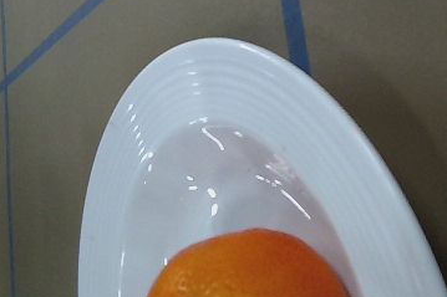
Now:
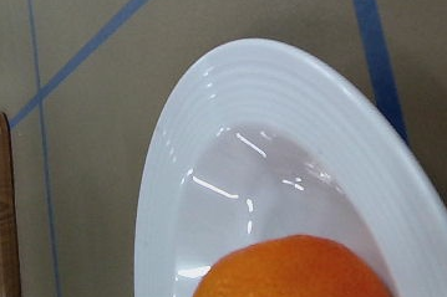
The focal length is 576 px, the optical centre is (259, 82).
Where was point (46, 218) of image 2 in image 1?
[5, 202]
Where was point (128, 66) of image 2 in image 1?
[88, 58]
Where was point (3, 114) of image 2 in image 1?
out of view
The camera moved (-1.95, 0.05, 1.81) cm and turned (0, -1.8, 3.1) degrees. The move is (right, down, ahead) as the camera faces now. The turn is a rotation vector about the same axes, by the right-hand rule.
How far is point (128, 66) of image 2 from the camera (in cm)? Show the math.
Match in image 1: (88, 58)
Lens distortion: small
With the camera's turn undone = (88, 58) rotated by (0, 1.8, -3.1) degrees = (106, 67)
Shift in x = 106 − 128 = -22 px
Pixels from centre = 106 − 259 = -153 px
Depth = (focal length × move right − pixels from centre × move ahead) / shift = (576 × (-1.95) − (-153) × 1.81) / (-22) = (-1123.2 − (-276.93)) / (-22) = -846.27 / (-22) = 38.5 cm
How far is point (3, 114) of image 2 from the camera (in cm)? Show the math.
Match in image 1: out of view, so can't triangulate
Estimated depth ≈ 64.1 cm
